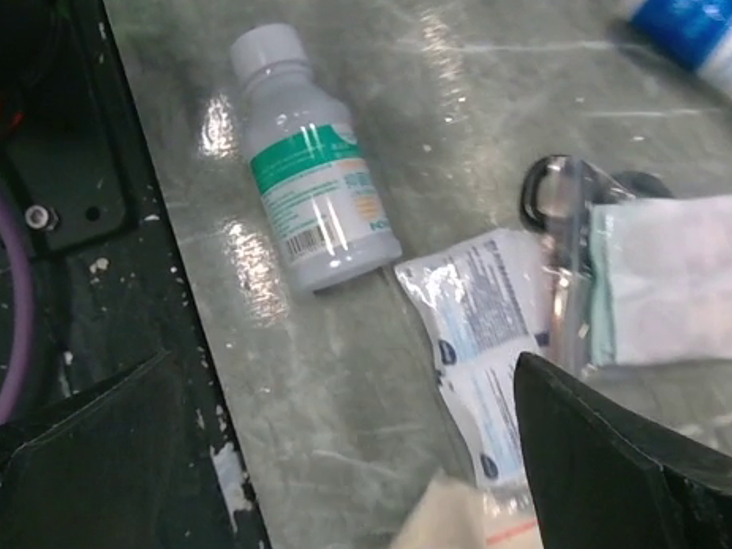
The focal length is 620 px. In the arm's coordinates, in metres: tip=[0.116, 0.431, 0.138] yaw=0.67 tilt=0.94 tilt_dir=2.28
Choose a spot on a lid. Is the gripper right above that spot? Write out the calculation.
Lid: at (264, 46)
Where the gripper would land: (379, 352)
Error right in the picture ≈ -0.040 m
Error up in the picture ≈ 0.117 m
Picture right, in the arm's axes = (cos(yaw), sin(yaw)) = (cos(0.67), sin(0.67)) = (0.784, 0.621)
Picture up, in the arm's axes = (-sin(yaw), cos(yaw)) = (-0.621, 0.784)
Move = error right * picture right + error up * picture up = -0.040 * (0.784, 0.621) + 0.117 * (-0.621, 0.784) = (-0.104, 0.067) m
Goal = tip + move = (0.116, 0.431) + (-0.104, 0.067) = (0.012, 0.498) m
Distance to move = sqrt((-0.104)^2 + 0.067^2) = 0.124 m
Lined up (within 0.02 m)? 0.124 >= 0.02, so no
